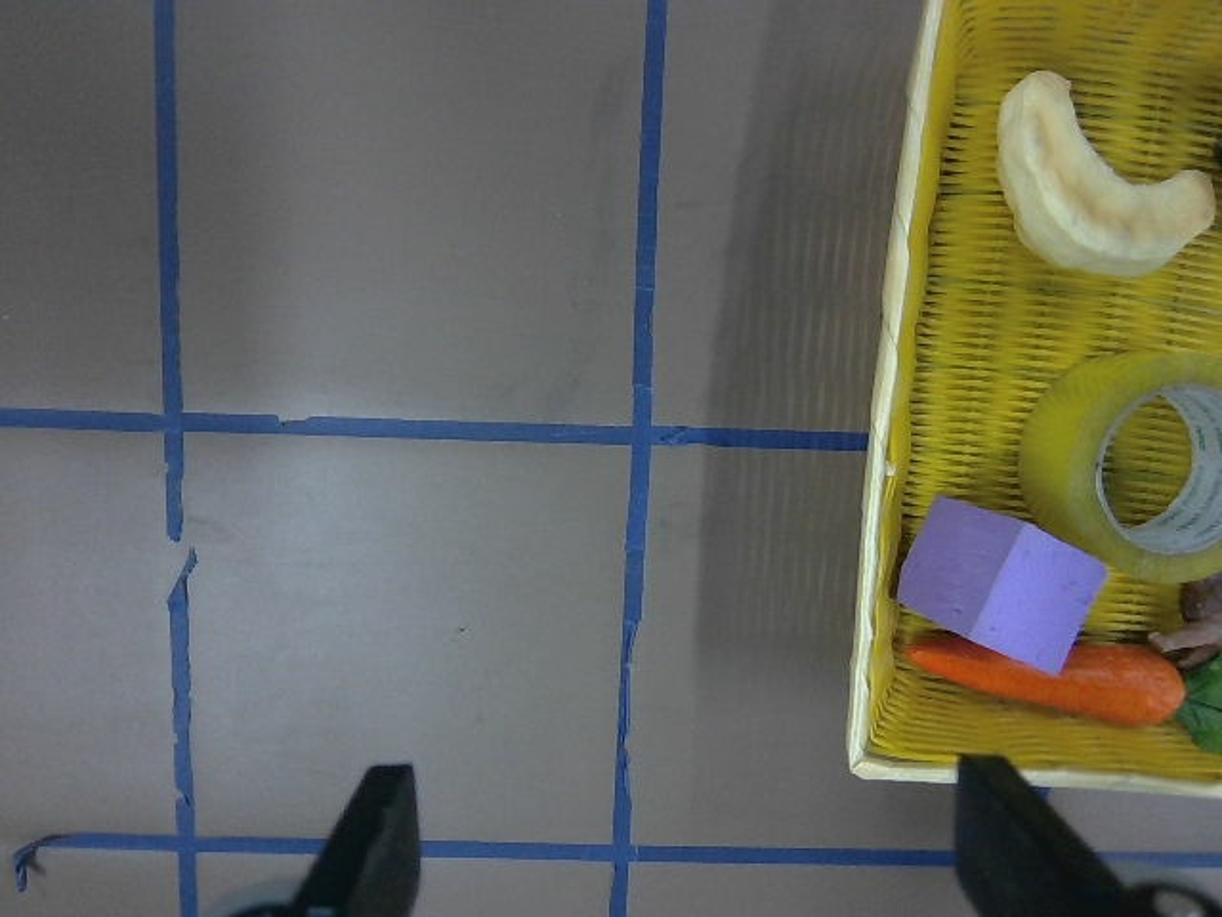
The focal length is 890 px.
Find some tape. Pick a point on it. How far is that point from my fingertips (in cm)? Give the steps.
Where the fingertips would meet: pixel (681, 780), depth ≈ 16.0 cm
Tape: pixel (1079, 415), depth ≈ 43.2 cm
Ahead = object depth − fingertip depth = 43.2 − 16.0 = 27.2 cm
Right of the fingertips ≈ 21.5 cm
Down from the fingertips ≈ -8.0 cm
Distance = √(ahead² + right² + down²) = √(27.2² + 21.5² + (-8.0)²) = 35.6 cm
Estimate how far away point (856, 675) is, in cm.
42.3
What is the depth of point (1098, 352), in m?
0.473
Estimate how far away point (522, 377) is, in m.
0.473
